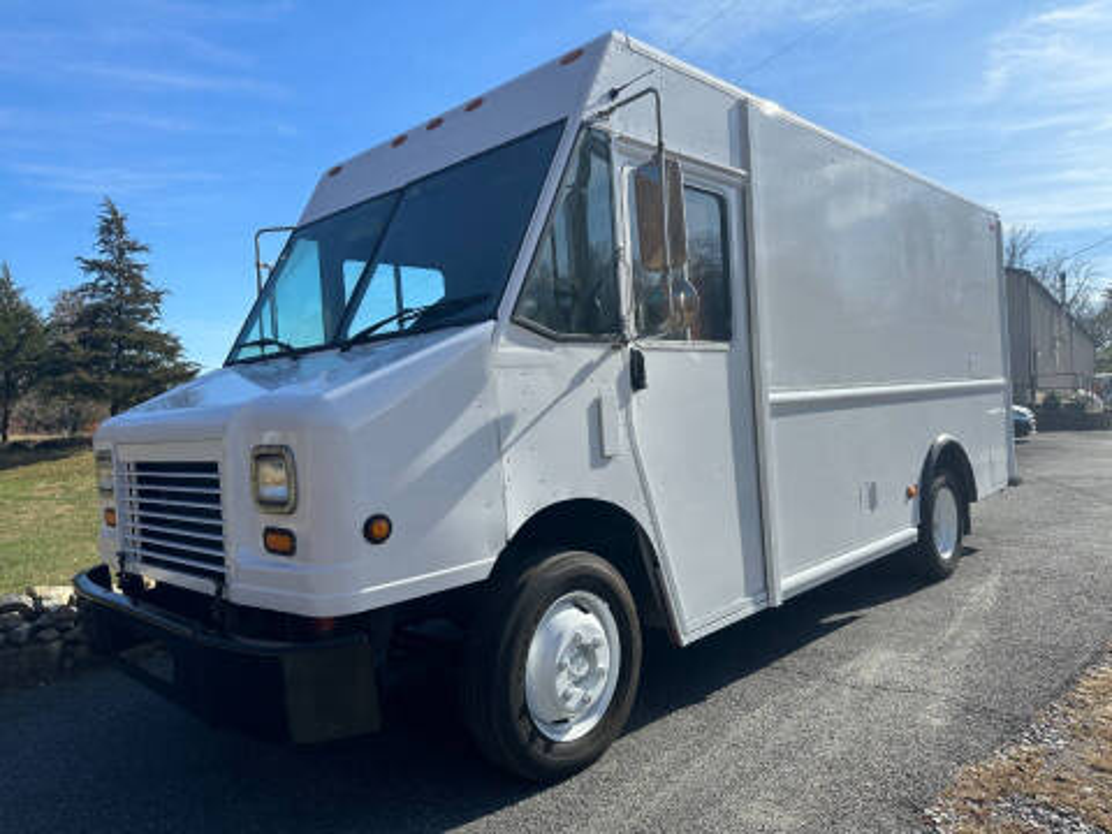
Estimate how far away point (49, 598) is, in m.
4.98
